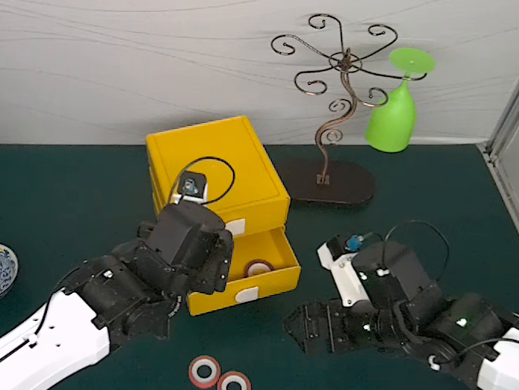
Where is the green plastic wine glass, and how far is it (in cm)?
(390, 125), 97.5 cm
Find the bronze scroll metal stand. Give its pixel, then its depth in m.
(320, 179), 1.154 m
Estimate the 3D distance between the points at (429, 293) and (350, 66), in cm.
46.3
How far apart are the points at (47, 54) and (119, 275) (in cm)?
70.1
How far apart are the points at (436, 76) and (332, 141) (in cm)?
23.2
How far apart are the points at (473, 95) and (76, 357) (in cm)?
101.6
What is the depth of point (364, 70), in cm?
92.1
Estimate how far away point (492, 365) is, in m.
0.52
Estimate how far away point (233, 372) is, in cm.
90.0
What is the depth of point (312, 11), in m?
1.01
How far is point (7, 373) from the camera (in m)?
0.46
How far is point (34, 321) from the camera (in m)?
0.49
